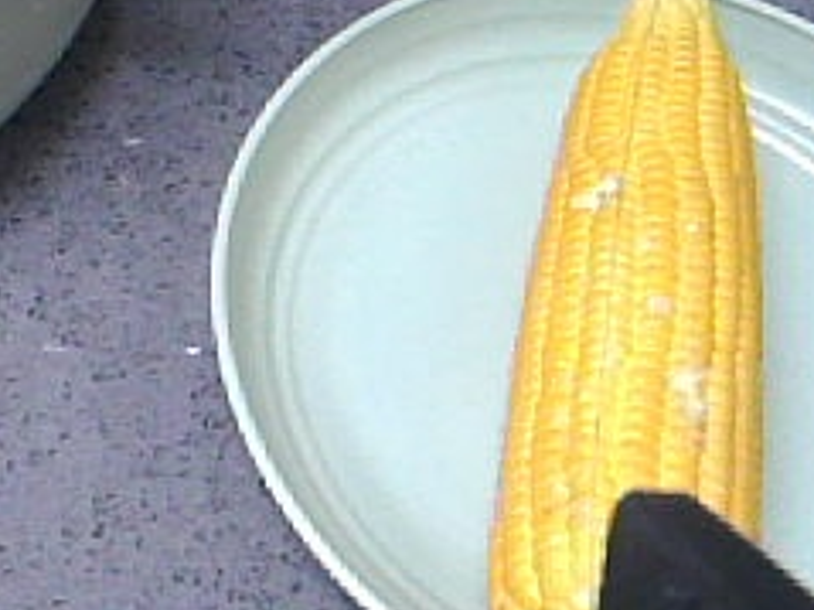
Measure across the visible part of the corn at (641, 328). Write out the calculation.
True span: about 4.8 cm
Edges: (526, 314), (759, 343)
Span in the image = sqrt((759 - 526)^2 + (343 - 314)^2) = 235 px
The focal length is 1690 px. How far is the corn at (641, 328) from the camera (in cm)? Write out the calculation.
Depth = focal length * true span / span in the image = 1690 * 4.8 / 235 = 34.5 cm
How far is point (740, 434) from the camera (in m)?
0.340
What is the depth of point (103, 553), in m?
0.366
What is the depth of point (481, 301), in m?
0.399
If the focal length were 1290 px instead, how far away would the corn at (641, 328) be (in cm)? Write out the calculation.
Depth = focal length * true span / span in the image = 1290 * 4.8 / 235 = 26.3 cm
